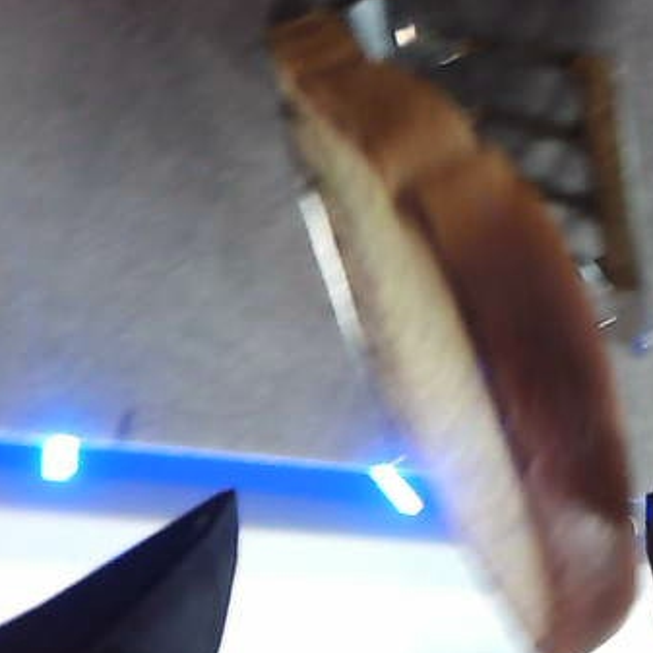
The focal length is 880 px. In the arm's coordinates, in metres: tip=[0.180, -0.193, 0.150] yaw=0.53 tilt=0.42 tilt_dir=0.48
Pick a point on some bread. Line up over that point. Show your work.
Bread: pixel (467, 338)
Spot straight below the gripper: (237, 273)
Error right in the picture ~ 0.014 m
Error up in the picture ~ 0.021 m (measured in the arm's xy plane; from this camera angle, the point appears below the landing spot)
Picture right, in the arm's axes = (cos(yaw), sin(yaw)) = (cos(0.53), sin(0.53)) = (0.863, 0.506)
Picture up, in the arm's axes = (-sin(yaw), cos(yaw)) = (-0.506, 0.863)
Move = error right * picture right + error up * picture up = 0.014 * (0.863, 0.506) + 0.021 * (-0.506, 0.863) = (0.001, 0.025) m
Target = tip + move = (0.180, -0.193) + (0.001, 0.025) = (0.181, -0.168) m
Distance to move = sqrt(0.001**2 + 0.025**2) = 0.025 m
Lined up before moving (within 0.02 m)? 0.025 >= 0.02, so no
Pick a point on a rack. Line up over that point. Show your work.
Rack: pixel (597, 163)
Spot straight below the gripper: (237, 273)
Error right in the picture ~ 0.113 m
Error up in the picture ~ 0.022 m
Picture right, in the arm's axes = (cos(yaw), sin(yaw)) = (cos(0.53), sin(0.53)) = (0.863, 0.506)
Picture up, in the arm's axes = (-sin(yaw), cos(yaw)) = (-0.506, 0.863)
Move = error right * picture right + error up * picture up = 0.113 * (0.863, 0.506) + 0.022 * (-0.506, 0.863) = (0.086, 0.076) m
Target = tip + move = (0.180, -0.193) + (0.086, 0.076) = (0.266, -0.117) m
Distance to move = sqrt(0.086**2 + 0.076**2) = 0.115 m
Lined up before moving (within 0.02 m)? 0.115 >= 0.02, so no
